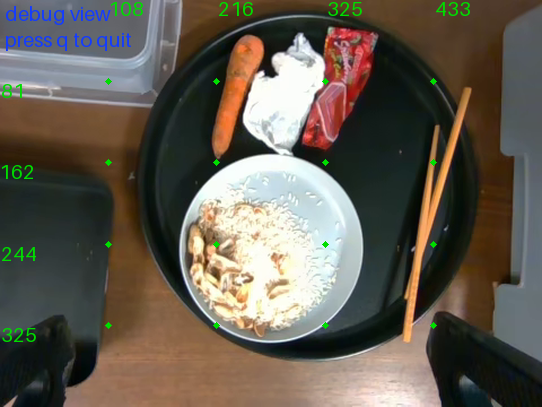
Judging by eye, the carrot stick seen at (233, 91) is 365 mm from the camera.
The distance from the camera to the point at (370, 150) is 418 mm.
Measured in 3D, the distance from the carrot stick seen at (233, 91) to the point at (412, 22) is 242 mm.
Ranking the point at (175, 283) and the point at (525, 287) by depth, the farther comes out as the point at (525, 287).
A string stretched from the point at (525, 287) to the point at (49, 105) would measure 534 mm.
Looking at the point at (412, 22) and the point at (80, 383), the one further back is the point at (412, 22).
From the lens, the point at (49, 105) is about 356 mm away.
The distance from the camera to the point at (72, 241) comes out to 352 mm.
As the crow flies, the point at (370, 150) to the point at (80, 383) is 384 mm.
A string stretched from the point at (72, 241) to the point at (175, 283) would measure 111 mm.
